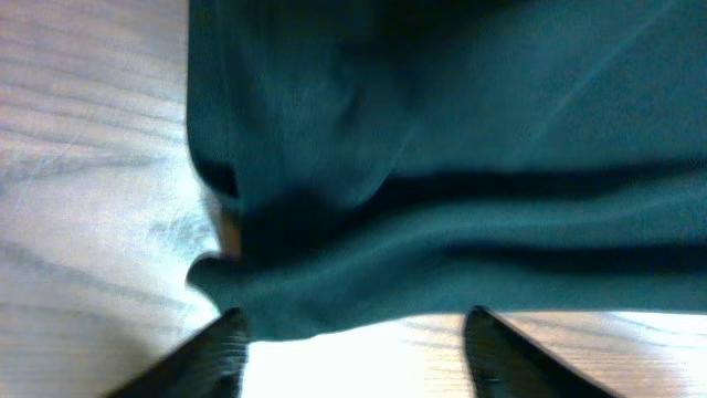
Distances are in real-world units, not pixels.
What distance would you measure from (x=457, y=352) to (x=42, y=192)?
220 mm

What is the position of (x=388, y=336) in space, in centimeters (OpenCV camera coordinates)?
(1.8, 7.6, 19.9)

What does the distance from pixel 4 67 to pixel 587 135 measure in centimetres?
23.4

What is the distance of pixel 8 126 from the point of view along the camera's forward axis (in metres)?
0.13

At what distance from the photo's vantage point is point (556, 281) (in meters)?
0.19

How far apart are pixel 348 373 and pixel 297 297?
68 millimetres

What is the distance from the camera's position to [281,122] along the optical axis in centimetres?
14.2

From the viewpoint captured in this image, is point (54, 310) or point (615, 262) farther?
point (615, 262)

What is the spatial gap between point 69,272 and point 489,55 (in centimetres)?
19.9

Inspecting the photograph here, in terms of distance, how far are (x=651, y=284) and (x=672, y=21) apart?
141mm

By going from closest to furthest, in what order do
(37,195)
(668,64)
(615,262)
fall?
1. (37,195)
2. (668,64)
3. (615,262)

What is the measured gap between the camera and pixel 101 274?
15.7 centimetres

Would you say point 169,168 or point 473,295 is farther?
point 473,295

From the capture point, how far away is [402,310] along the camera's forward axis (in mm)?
181

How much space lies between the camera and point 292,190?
0.15m

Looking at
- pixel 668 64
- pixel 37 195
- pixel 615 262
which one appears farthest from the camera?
pixel 615 262

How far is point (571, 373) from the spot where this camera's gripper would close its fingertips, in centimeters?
5.2

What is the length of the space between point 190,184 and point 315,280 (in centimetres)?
6.8

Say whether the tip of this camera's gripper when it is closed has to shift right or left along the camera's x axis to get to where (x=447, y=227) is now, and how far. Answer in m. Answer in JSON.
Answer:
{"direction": "right", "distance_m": 0.043}

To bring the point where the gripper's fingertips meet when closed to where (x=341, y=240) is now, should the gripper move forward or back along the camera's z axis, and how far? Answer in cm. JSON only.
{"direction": "forward", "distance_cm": 6.3}

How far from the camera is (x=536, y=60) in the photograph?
0.479ft

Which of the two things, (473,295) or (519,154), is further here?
(473,295)

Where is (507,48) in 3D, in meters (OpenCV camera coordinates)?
(0.060, -0.061, 0.143)

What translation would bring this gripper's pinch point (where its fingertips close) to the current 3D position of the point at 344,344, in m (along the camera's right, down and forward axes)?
(-0.006, 0.045, 0.101)

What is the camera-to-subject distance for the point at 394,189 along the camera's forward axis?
0.16 m

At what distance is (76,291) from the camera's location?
0.16m

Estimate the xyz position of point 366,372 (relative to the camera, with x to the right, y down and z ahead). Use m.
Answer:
(0.006, 0.100, 0.207)
